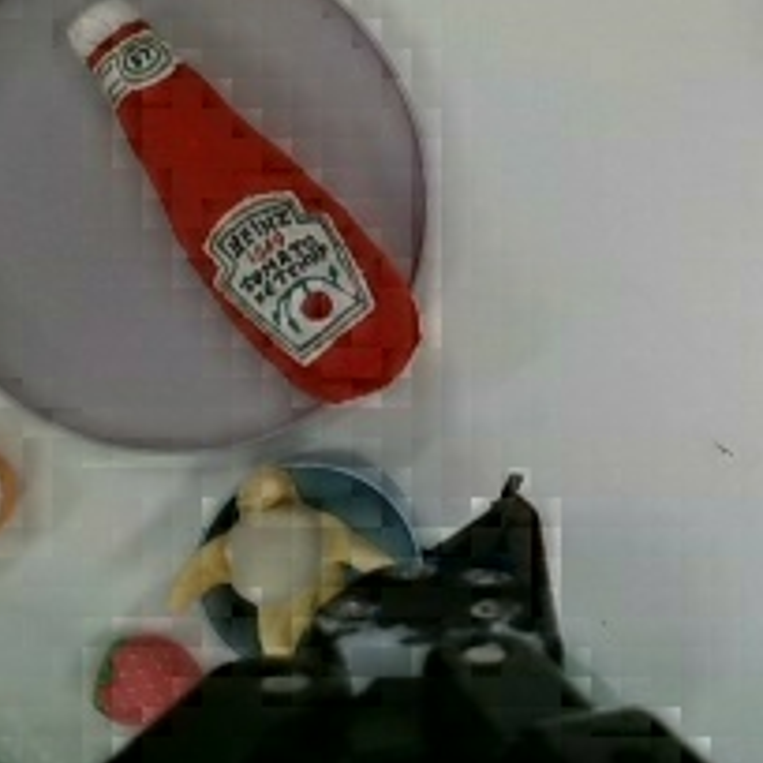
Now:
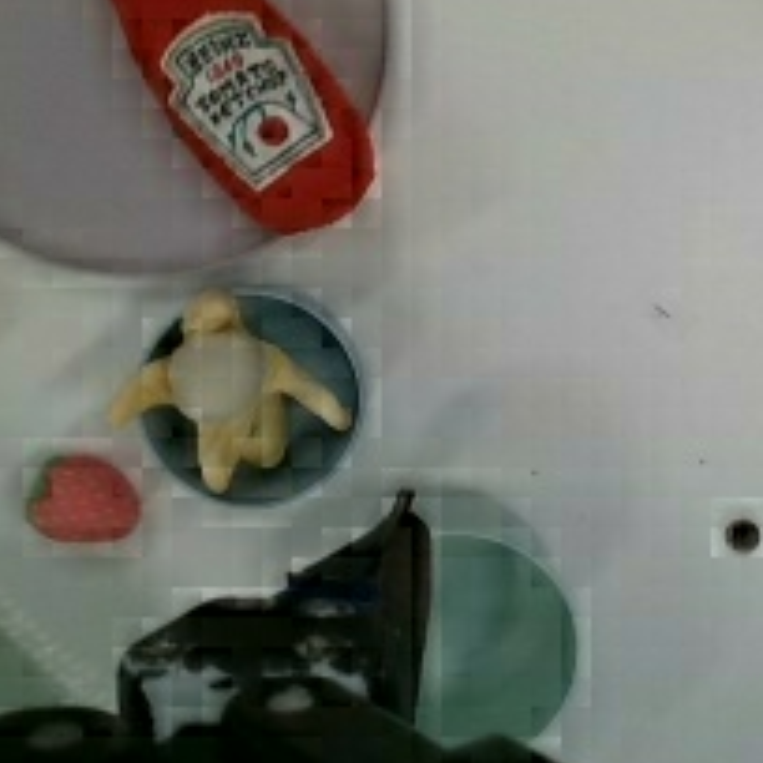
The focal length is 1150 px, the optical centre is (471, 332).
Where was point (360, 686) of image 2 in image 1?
on the gripper
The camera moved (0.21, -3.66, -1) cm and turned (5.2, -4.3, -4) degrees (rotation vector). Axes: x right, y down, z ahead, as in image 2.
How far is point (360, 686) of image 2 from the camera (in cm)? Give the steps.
In image 1: it moves with the camera, so can't triangulate
Estimated depth ≈ 10.8 cm
